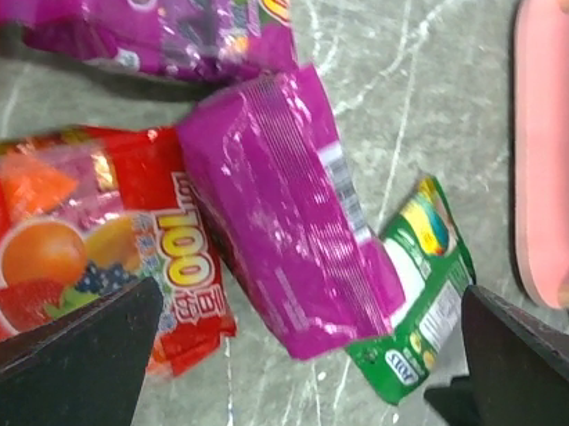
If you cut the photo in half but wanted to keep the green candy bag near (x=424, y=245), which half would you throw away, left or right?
Left.
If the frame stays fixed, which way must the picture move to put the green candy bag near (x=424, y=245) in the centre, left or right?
Left.
